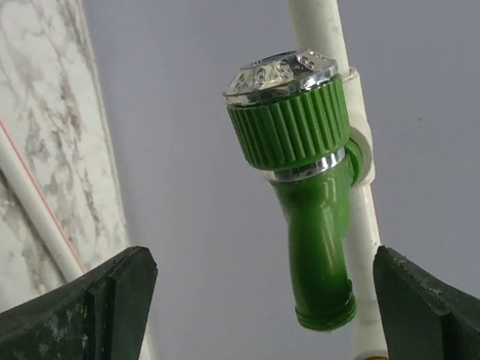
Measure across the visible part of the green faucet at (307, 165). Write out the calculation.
True size ~ 8.5 cm
Edge pixels: (271, 56), (355, 306)
Apparent size = sqrt((355 - 271)**2 + (306 - 56)**2) = 264 px
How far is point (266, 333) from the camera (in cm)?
71.4
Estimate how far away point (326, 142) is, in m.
0.14
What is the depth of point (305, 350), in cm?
70.5
